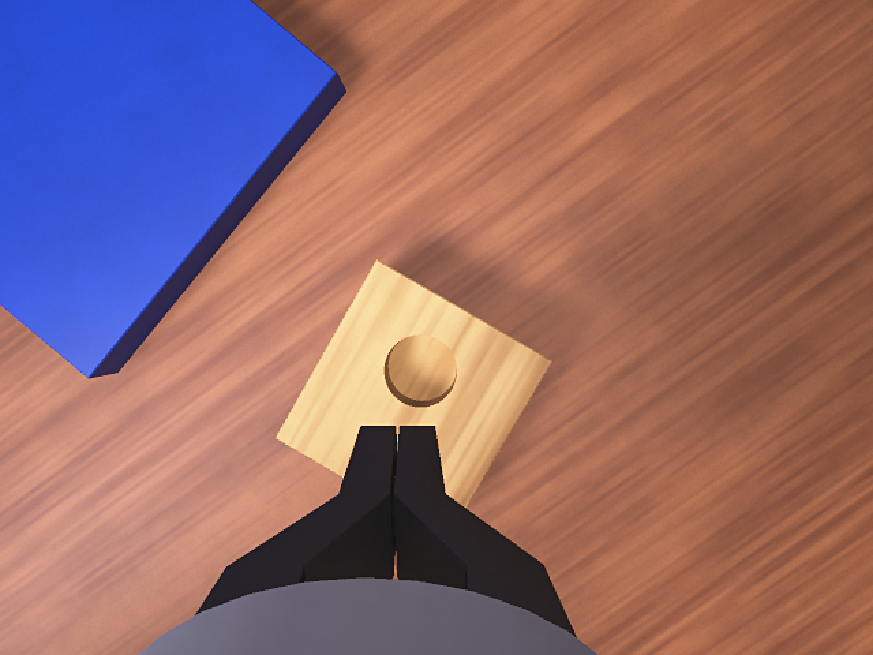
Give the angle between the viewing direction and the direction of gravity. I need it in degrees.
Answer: 3
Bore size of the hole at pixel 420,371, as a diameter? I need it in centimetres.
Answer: 3
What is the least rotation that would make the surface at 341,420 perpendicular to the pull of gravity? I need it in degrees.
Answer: 0
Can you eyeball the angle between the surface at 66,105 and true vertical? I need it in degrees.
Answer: 90
